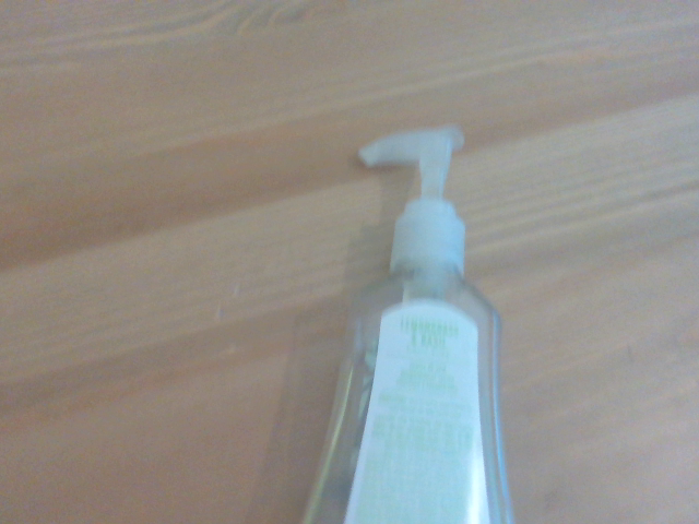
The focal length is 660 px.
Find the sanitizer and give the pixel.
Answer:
[419, 404]

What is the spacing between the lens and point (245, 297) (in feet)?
0.815

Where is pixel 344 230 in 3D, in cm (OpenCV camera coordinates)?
(-0.2, -1.3, 26.3)

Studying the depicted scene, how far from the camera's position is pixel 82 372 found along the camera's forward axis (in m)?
0.233

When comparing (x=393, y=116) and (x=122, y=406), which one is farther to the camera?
(x=393, y=116)

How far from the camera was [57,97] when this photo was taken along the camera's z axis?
0.281 metres

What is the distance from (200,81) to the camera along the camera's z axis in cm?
29.2

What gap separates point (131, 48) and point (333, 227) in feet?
0.410

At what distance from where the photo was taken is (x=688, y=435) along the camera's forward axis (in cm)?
23.6

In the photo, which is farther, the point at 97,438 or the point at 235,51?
the point at 235,51

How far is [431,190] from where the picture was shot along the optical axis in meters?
0.272

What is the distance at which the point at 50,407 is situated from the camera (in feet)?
0.745

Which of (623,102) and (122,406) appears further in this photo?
(623,102)

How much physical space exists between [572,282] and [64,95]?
222 mm

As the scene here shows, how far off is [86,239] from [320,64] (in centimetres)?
12.7

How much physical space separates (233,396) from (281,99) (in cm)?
13.3

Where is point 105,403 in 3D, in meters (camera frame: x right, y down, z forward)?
(-0.084, 0.048, 0.229)

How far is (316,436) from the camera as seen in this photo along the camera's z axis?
0.228 metres
